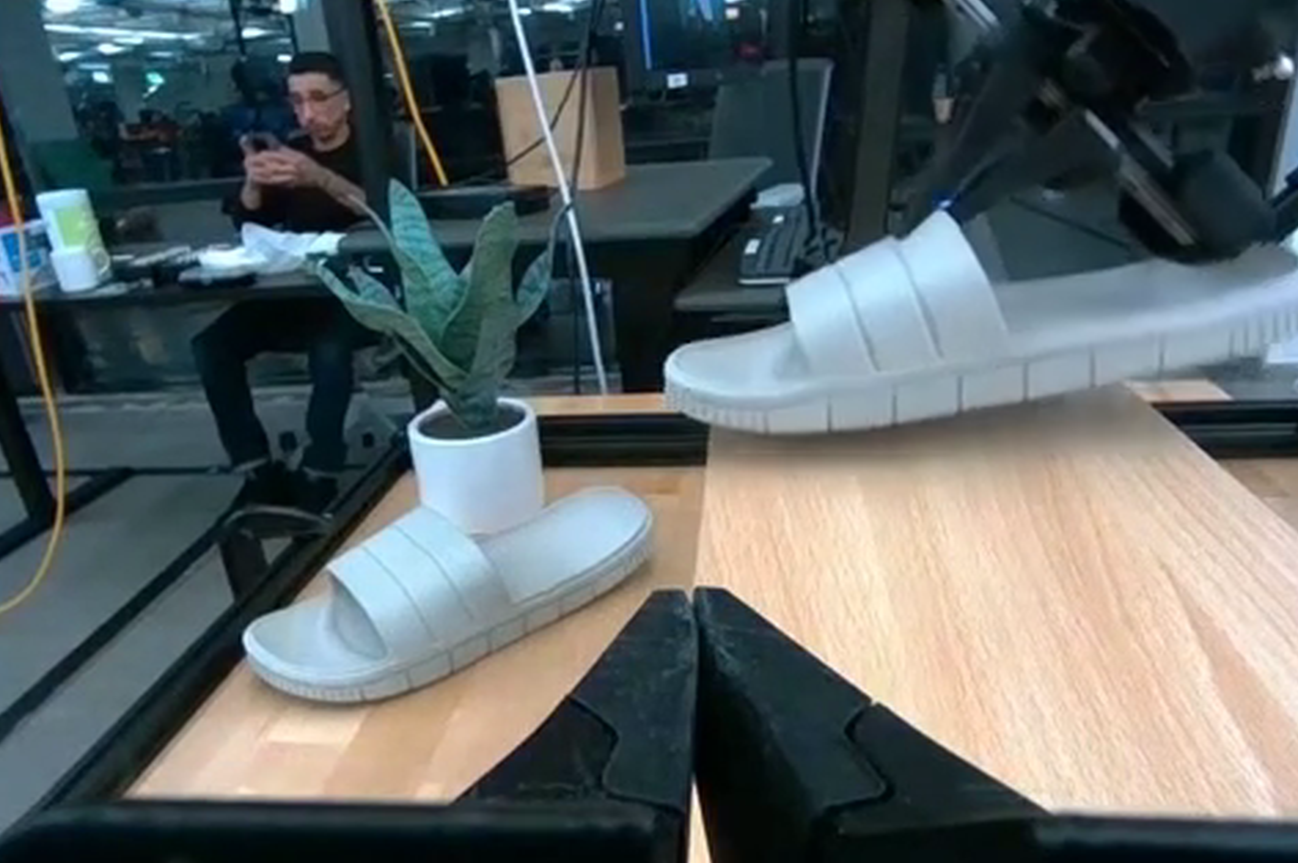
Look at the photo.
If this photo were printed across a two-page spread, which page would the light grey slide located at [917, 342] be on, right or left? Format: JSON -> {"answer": "right"}
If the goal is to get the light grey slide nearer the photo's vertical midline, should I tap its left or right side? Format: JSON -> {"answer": "right"}
